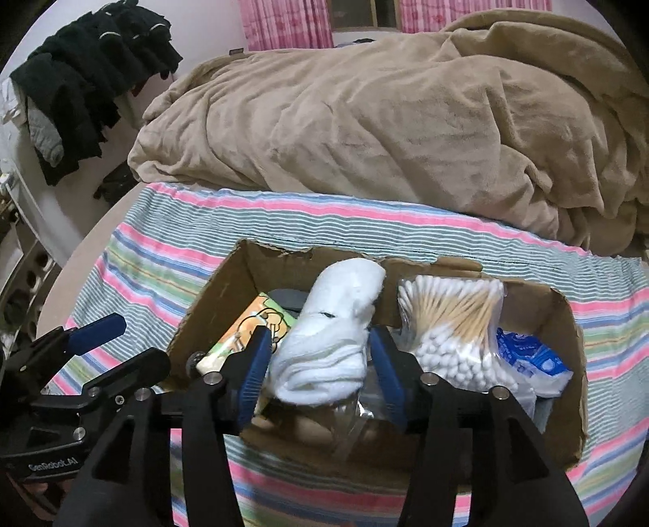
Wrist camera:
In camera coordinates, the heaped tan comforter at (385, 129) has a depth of 23.9cm.
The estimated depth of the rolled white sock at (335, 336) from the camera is 10.6cm.
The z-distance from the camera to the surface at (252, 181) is 34.7cm.
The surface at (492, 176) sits 19.9cm from the camera.
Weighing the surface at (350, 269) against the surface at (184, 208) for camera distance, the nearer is the surface at (350, 269).
